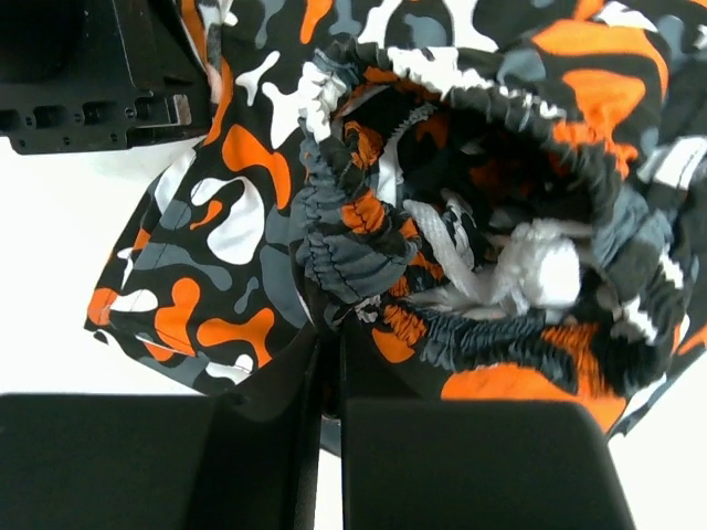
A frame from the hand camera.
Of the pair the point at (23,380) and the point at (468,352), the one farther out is the point at (23,380).
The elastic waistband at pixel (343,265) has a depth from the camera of 126 millimeters.
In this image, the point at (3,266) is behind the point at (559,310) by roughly 128 millimeters.
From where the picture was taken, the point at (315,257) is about 125 millimeters away.
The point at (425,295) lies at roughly 154 millimeters from the camera.
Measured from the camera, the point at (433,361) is 151 millimeters away.
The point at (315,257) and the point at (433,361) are 59 millimeters apart.
